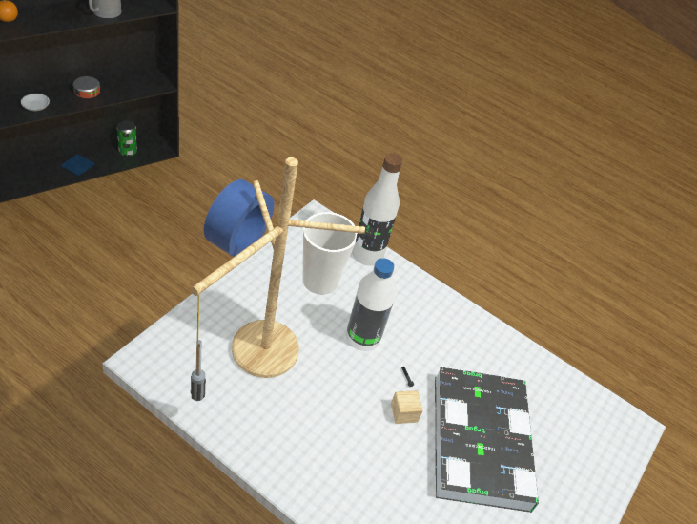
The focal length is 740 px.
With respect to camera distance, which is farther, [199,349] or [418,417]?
[418,417]

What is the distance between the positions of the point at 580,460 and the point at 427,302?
0.363 metres

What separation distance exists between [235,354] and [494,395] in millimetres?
415

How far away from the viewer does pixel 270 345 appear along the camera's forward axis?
117.9 cm

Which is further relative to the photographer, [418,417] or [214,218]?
[418,417]

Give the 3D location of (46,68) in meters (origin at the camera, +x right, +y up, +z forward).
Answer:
(-0.997, 0.638, 2.425)

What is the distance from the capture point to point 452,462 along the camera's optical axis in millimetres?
1080

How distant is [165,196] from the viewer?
104.80 inches

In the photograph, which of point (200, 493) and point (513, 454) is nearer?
point (513, 454)

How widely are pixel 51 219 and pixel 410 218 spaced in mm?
1279

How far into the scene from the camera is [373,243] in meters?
1.312

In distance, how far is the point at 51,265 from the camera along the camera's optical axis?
236.9 centimetres

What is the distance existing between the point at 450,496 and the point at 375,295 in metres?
0.312

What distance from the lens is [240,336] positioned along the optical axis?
3.897 ft

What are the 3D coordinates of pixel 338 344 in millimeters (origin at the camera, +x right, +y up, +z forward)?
(-16, -136, 1227)

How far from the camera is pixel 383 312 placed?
1.155m

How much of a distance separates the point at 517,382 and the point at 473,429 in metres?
0.126

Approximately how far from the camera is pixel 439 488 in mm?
1068

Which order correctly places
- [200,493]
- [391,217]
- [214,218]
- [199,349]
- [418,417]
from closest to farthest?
1. [199,349]
2. [214,218]
3. [418,417]
4. [391,217]
5. [200,493]

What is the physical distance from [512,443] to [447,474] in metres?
0.122

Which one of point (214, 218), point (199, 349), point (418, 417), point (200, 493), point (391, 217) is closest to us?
point (199, 349)

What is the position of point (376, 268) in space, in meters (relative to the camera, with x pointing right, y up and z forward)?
(0.041, -0.010, 1.109)

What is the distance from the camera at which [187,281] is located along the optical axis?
95.23 inches
